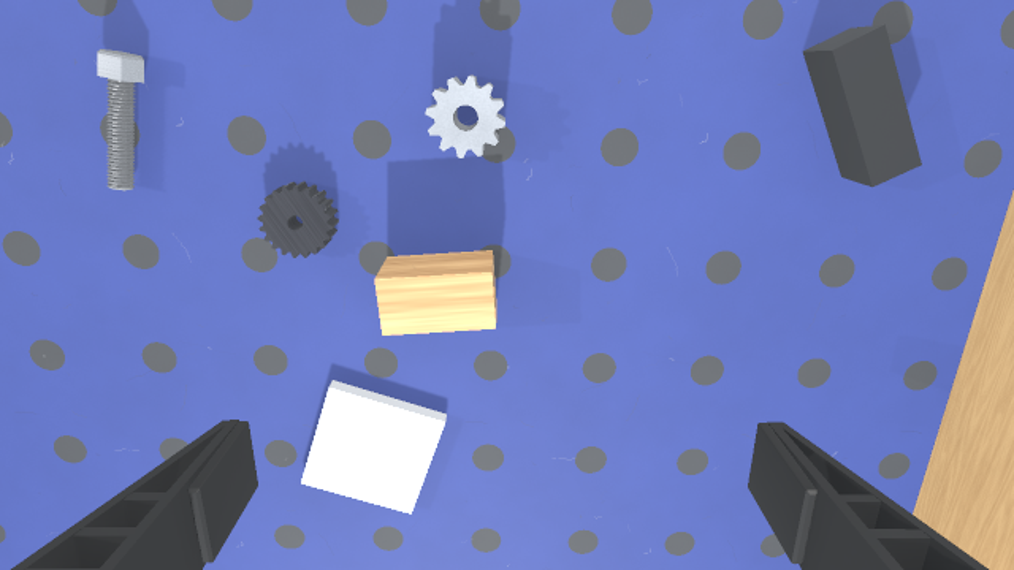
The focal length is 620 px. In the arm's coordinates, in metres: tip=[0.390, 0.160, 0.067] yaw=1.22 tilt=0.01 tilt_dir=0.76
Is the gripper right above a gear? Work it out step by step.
Gear: pixel (452, 129)
Going straight down, the gripper lands at: (501, 235)
Error right in the image ~ -0.019 m
Error up in the image ~ 0.049 m
Image right, in the arm's axes = (cos(yaw), sin(yaw)) = (cos(1.22), sin(1.22)) = (0.344, 0.939)
Image up, in the arm's axes = (-sin(yaw), cos(yaw)) = (-0.939, 0.344)
Move = error right * image right + error up * image up = -0.019 * (0.344, 0.939) + 0.049 * (-0.939, 0.344) = (-0.053, -0.001) m
New position = tip + move = (0.390, 0.160) + (-0.053, -0.001) = (0.337, 0.159) m
Distance to move = sqrt((-0.053)**2 + (-0.001)**2) = 0.053 m
Lined up (within 0.02 m)? 0.053 >= 0.02, so no
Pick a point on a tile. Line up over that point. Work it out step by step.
Tile: pixel (373, 447)
Going straight down, the gripper lands at: (501, 235)
Error right in the image ~ -0.064 m
Error up in the image ~ -0.107 m
Image right, in the arm's axes = (cos(yaw), sin(yaw)) = (cos(1.22), sin(1.22)) = (0.344, 0.939)
Image up, in the arm's axes = (-sin(yaw), cos(yaw)) = (-0.939, 0.344)
Move = error right * image right + error up * image up = -0.064 * (0.344, 0.939) + (-0.107) * (-0.939, 0.344) = (0.078, -0.097) m
New position = tip + move = (0.390, 0.160) + (0.078, -0.097) = (0.468, 0.063) m
Distance to move = sqrt(0.078**2 + (-0.097)**2) = 0.124 m
Already lined up (within 0.02 m)? 0.124 >= 0.02, so no
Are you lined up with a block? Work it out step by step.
Block: pixel (436, 293)
Going straight down, the gripper lands at: (501, 235)
Error right in the image ~ -0.027 m
Error up in the image ~ -0.016 m
Image right, in the arm's axes = (cos(yaw), sin(yaw)) = (cos(1.22), sin(1.22)) = (0.344, 0.939)
Image up, in the arm's axes = (-sin(yaw), cos(yaw)) = (-0.939, 0.344)
Move = error right * image right + error up * image up = -0.027 * (0.344, 0.939) + (-0.016) * (-0.939, 0.344) = (0.006, -0.031) m
New position = tip + move = (0.390, 0.160) + (0.006, -0.031) = (0.396, 0.129) m
Distance to move = sqrt(0.006**2 + (-0.031)**2) = 0.032 m
Lined up (within 0.02 m)? 0.032 >= 0.02, so no
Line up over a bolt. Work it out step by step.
Bolt: pixel (121, 113)
Going straight down, the gripper lands at: (501, 235)
Error right in the image ~ -0.153 m
Error up in the image ~ 0.054 m
Image right, in the arm's axes = (cos(yaw), sin(yaw)) = (cos(1.22), sin(1.22)) = (0.344, 0.939)
Image up, in the arm's axes = (-sin(yaw), cos(yaw)) = (-0.939, 0.344)
Move = error right * image right + error up * image up = -0.153 * (0.344, 0.939) + 0.054 * (-0.939, 0.344) = (-0.103, -0.125) m
New position = tip + move = (0.390, 0.160) + (-0.103, -0.125) = (0.287, 0.035) m
Distance to move = sqrt((-0.103)**2 + (-0.125)**2) = 0.162 m
Already lined up (within 0.02 m)? 0.162 >= 0.02, so no
